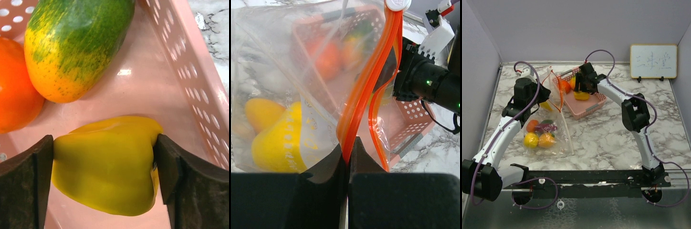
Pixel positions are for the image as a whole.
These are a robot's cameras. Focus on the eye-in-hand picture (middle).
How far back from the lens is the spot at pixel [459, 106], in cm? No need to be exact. About 24 cm from the camera.
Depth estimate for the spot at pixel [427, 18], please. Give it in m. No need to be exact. It's roughly 0.29 m from the lens.
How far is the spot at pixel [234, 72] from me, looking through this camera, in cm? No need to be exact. 32 cm, roughly.
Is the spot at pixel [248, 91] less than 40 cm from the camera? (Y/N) Y
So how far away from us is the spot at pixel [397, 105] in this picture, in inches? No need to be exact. Depth: 19 in.
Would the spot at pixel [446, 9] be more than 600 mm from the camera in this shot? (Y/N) N
